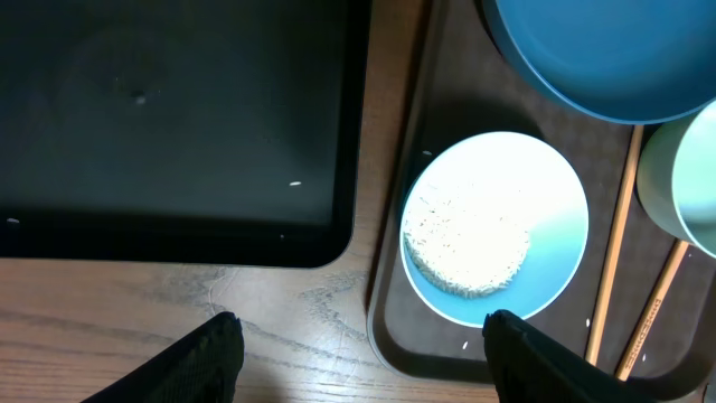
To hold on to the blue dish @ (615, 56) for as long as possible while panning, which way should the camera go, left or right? Right.
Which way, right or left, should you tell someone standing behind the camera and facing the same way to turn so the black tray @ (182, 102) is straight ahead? Left.
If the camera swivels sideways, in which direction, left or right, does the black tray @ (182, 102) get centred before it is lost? Left.
